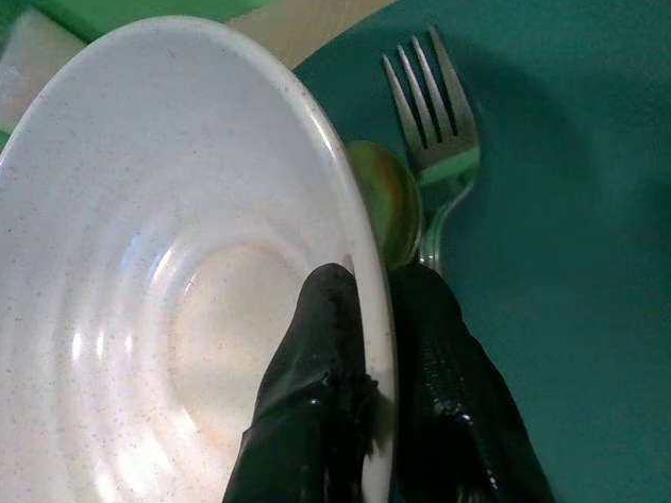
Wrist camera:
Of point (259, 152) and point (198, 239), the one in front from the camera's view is point (259, 152).
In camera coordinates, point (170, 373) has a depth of 5.9 inches.
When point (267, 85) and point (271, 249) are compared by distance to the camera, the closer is point (267, 85).
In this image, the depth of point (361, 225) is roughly 2.7 inches.
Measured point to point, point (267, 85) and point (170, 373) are 4.3 inches apart.
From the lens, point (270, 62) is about 3.1 inches away.
